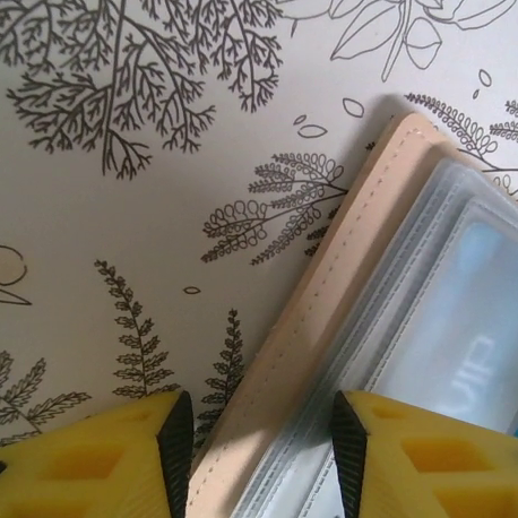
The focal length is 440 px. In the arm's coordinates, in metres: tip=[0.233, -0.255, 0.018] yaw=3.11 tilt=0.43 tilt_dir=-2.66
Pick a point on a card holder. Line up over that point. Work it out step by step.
Card holder: pixel (423, 221)
Where the gripper would land: (260, 406)
Error right in the picture ≈ 0.036 m
Error up in the picture ≈ 0.038 m
Picture right, in the arm's axes = (cos(yaw), sin(yaw)) = (cos(3.11), sin(3.11)) = (-1.000, 0.032)
Picture up, in the arm's axes = (-sin(yaw), cos(yaw)) = (-0.032, -1.000)
Move = error right × picture right + error up × picture up = 0.036 × (-1.000, 0.032) + 0.038 × (-0.032, -1.000) = (-0.037, -0.037) m
Goal = tip + move = (0.233, -0.255) + (-0.037, -0.037) = (0.196, -0.292) m
Length of the move = √((-0.037)² + (-0.037)²) = 0.052 m
Lined up to begin with (within 0.02 m)? 0.052 ≥ 0.02, so no
